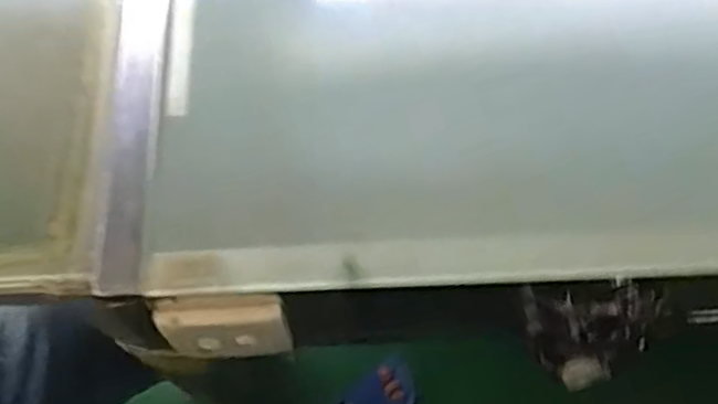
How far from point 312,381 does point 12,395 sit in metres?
0.56

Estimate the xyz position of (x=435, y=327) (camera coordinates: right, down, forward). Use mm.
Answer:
(62, 101, 571)

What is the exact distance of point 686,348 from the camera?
3.198 ft

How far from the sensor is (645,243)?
0.46 metres

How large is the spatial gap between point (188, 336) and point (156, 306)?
0.04m

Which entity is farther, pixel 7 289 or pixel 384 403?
pixel 384 403

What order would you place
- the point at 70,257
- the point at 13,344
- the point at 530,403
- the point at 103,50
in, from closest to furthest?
the point at 70,257, the point at 103,50, the point at 13,344, the point at 530,403

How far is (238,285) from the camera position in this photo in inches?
17.97

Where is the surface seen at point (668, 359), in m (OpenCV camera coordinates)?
(0.431, 0.219, 0.985)

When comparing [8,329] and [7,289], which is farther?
[8,329]

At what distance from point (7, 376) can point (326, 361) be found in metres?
0.57

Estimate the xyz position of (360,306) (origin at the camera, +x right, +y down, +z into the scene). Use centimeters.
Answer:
(0.1, 8.3, 56.1)

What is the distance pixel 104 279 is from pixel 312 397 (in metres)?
0.71

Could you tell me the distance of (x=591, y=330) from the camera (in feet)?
1.59

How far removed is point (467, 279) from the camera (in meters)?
0.46

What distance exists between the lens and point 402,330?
57.3 cm

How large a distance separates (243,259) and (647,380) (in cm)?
74.6

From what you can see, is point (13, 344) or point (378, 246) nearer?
point (378, 246)

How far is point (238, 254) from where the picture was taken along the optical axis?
0.47 metres

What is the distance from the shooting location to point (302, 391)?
1112 mm

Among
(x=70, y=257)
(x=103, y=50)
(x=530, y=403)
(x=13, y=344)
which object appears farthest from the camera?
(x=530, y=403)

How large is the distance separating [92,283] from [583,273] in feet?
1.04

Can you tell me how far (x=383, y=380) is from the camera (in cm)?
114.3
